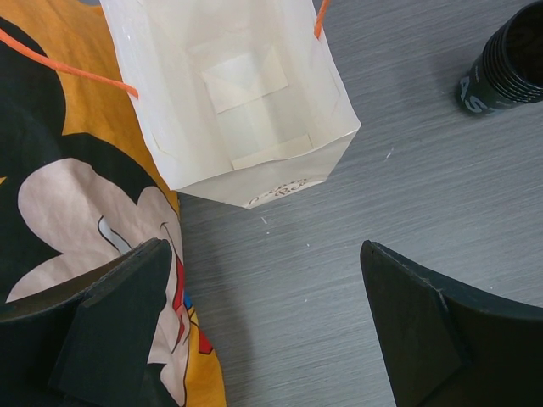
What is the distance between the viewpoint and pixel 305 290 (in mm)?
441

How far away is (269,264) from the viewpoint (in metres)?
0.447

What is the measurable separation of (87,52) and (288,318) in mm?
386

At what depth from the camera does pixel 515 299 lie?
421 mm

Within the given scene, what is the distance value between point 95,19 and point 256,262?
353 millimetres

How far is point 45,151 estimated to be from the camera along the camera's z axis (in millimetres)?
264

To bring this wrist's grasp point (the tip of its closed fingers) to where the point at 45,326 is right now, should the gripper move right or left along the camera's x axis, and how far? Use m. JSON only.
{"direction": "left", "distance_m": 0.042}

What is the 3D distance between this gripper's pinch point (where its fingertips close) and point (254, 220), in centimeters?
30.3

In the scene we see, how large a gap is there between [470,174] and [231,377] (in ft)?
1.365

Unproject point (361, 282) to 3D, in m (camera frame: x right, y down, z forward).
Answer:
(0.117, 0.102, 0.437)

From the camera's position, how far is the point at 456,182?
43.6cm

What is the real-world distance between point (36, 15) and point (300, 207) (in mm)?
342

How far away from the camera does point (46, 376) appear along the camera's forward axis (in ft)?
0.220

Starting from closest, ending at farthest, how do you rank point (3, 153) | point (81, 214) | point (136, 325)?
1. point (136, 325)
2. point (3, 153)
3. point (81, 214)

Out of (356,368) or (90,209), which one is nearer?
(90,209)

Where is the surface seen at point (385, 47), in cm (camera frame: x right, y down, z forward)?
(15.6, -21.6, 45.4)

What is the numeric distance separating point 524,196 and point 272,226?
33.1 cm

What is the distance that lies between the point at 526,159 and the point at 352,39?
0.281 metres

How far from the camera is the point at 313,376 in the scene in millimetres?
434

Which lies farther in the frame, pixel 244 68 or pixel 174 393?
pixel 244 68

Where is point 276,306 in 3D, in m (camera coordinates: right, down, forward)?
(0.005, 0.135, 0.443)

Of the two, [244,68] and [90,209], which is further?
[244,68]

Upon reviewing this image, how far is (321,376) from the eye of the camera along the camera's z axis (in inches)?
17.05

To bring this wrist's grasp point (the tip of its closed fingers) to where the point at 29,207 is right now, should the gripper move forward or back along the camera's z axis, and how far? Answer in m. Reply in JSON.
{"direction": "forward", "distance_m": 0.097}

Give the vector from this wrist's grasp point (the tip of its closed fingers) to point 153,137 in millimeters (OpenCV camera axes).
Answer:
(-69, -59, 51)

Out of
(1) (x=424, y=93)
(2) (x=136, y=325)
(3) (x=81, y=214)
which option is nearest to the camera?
(2) (x=136, y=325)

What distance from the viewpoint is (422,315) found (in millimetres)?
91
